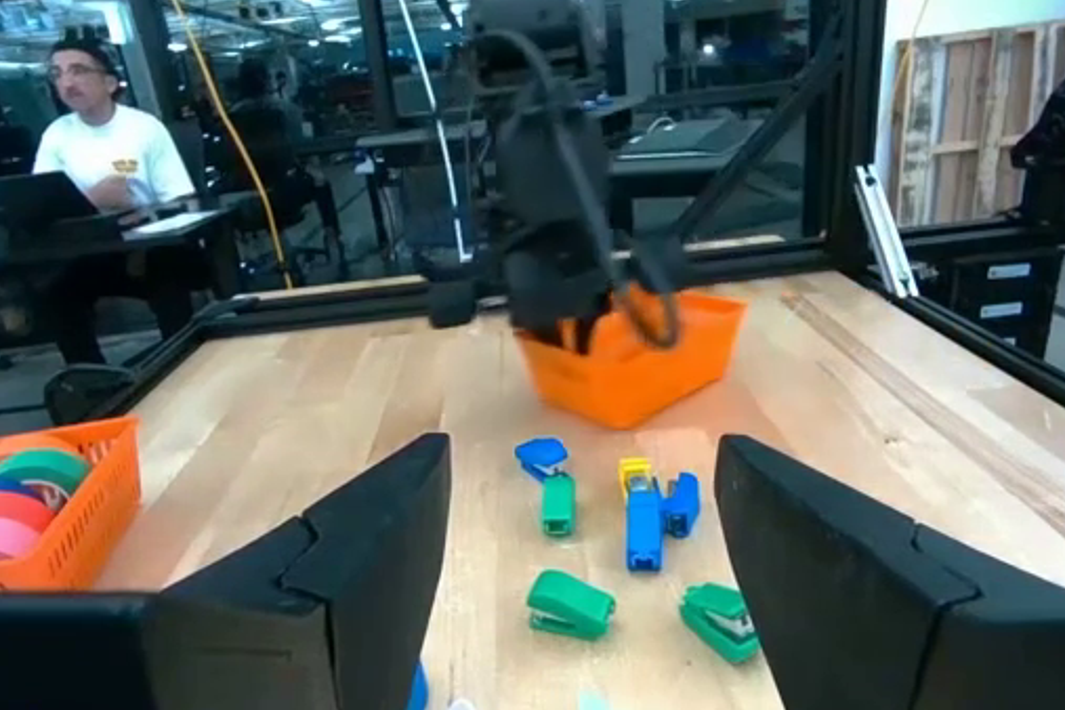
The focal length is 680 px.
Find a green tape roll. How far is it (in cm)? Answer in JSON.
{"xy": [47, 471], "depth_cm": 40.4}
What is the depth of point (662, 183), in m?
1.299
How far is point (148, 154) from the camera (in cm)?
214.4
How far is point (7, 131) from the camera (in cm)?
320.8
